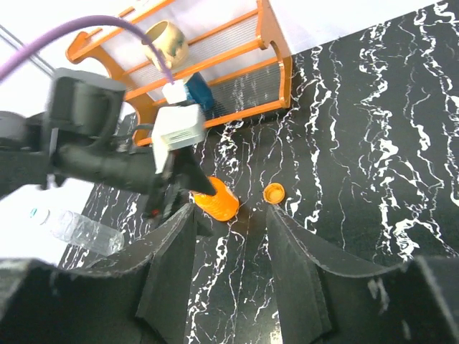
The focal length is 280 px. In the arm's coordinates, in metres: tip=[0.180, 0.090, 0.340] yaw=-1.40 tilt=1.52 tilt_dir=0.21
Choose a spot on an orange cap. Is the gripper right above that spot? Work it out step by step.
Orange cap: pixel (272, 192)
Spot straight below the gripper: (355, 313)
Error right in the image: about -0.099 m
Error up in the image: about 0.225 m
Image right, in the arm's axes = (cos(yaw), sin(yaw)) = (cos(-1.40), sin(-1.40)) = (0.170, -0.985)
Image up, in the arm's axes = (-sin(yaw), cos(yaw)) = (0.985, 0.170)
Move = error right * image right + error up * image up = -0.099 * (0.170, -0.985) + 0.225 * (0.985, 0.170) = (0.205, 0.136) m
New position = tip + move = (0.180, 0.090) + (0.205, 0.136) = (0.385, 0.226) m
Distance to move = sqrt(0.205^2 + 0.136^2) = 0.246 m
Lined up (within 0.02 m)? 0.246 >= 0.02, so no
